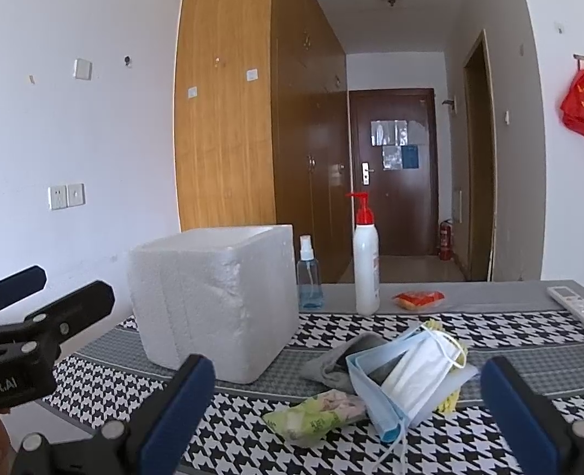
(1) Pixel 519,451 or the yellow cloth at 449,402: which one is nearer the camera?
Solution: pixel 519,451
(2) Pixel 472,267 or pixel 540,16: which one is nearer the camera?
Solution: pixel 540,16
(3) The white pump bottle at 366,267 or the houndstooth tablecloth at 483,460: which one is nearer the camera?
Solution: the houndstooth tablecloth
(4) The red packet at 420,299 or the grey sock at 332,364: which one is nearer the camera?
Solution: the grey sock
(5) The white foam box at 217,306 or the green tissue pack at 316,416: which one is nearer the camera?
Solution: the green tissue pack
(6) What's the depth to the small spray bottle at 309,276? Give it in cm.
Solution: 57.7 cm
